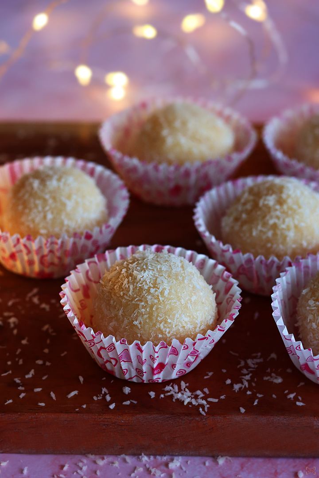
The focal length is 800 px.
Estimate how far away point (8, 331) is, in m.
0.236
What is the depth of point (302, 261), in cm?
23.5
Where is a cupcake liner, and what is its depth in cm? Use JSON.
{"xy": [148, 353], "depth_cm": 20.7}
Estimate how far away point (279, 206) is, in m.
0.247
